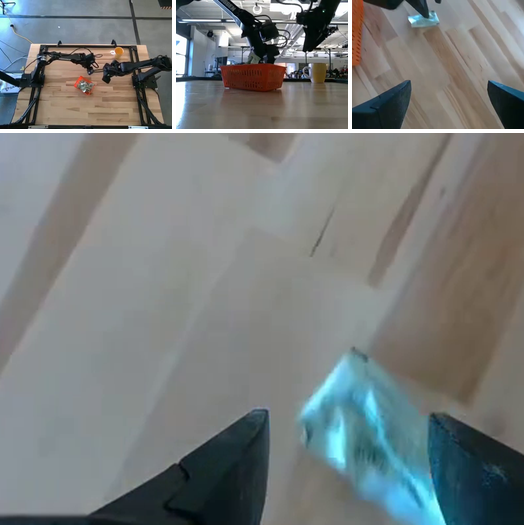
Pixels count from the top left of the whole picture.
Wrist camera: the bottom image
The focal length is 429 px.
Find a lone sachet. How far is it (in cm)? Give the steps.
Location: (372, 447)
Edges: (357, 491), (425, 416)
Apparent span = √((425 - 357)² + (491 - 416)²) = 101 px
Actual span ≈ 3.2 cm
Depth = focal length × actual span / apparent span = 429 × 3.2 / 101 = 13.6 cm
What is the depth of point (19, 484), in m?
0.123
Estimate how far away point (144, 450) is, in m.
0.128
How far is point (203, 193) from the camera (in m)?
0.137
